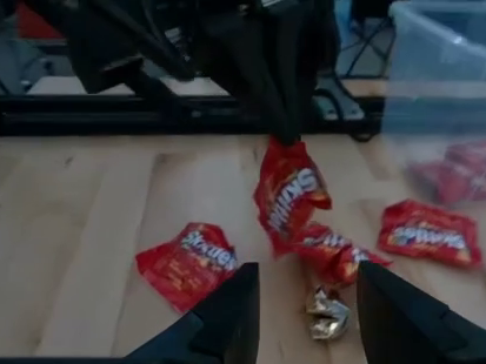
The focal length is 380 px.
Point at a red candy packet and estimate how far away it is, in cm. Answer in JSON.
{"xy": [191, 263], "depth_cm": 28.1}
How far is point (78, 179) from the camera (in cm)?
37.9
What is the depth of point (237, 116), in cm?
45.5
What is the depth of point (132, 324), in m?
0.255
